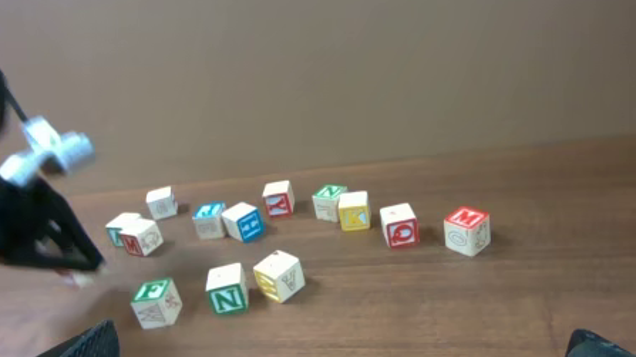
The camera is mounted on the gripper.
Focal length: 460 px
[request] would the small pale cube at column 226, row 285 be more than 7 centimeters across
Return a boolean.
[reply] false
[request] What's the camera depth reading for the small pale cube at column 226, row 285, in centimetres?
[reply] From the lens, the small pale cube at column 226, row 285 is about 38.5 centimeters away.
